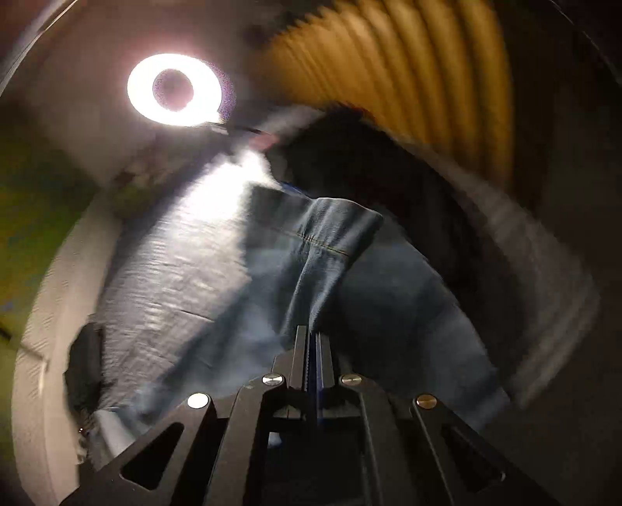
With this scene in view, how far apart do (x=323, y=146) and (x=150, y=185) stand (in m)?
1.396

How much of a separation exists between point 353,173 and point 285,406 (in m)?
0.260

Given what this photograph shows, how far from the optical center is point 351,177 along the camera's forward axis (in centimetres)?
26.8

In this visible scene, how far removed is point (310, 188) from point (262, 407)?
0.864 ft

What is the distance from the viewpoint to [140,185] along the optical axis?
1140 millimetres

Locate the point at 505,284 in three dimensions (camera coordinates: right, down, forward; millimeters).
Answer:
(186, 14, 175)

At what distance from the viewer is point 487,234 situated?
208 millimetres

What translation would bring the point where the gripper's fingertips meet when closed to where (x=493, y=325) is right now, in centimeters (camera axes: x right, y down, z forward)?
(16.1, 1.3, 3.6)

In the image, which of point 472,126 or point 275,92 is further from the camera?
point 275,92

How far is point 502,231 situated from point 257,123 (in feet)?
3.034

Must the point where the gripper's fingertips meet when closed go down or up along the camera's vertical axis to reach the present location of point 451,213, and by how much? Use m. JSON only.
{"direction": "up", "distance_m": 0.096}

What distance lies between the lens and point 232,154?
2.423 ft

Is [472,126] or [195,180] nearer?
[472,126]

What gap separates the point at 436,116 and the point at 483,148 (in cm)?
8.5

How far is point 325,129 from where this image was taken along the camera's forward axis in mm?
297

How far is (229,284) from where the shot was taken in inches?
14.11

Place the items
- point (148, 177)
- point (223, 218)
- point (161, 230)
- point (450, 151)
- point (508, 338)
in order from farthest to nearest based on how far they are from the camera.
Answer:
point (148, 177)
point (161, 230)
point (223, 218)
point (450, 151)
point (508, 338)

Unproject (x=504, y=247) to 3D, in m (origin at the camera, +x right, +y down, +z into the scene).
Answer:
(0.201, -0.024, 0.191)

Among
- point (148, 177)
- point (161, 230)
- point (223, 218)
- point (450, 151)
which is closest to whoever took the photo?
point (450, 151)

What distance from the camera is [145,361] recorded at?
1.294 ft

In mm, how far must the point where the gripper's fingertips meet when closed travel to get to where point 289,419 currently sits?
64

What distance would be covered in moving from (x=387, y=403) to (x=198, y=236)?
0.551 m

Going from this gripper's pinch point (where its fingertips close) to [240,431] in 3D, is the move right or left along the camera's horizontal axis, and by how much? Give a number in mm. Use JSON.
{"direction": "left", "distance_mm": 21}

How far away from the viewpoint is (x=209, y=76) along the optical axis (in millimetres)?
424

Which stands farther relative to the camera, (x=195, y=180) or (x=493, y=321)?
(x=195, y=180)

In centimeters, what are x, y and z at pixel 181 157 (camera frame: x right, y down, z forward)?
(-78.0, -67.0, 115.5)

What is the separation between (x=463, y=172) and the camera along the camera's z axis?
0.862 feet
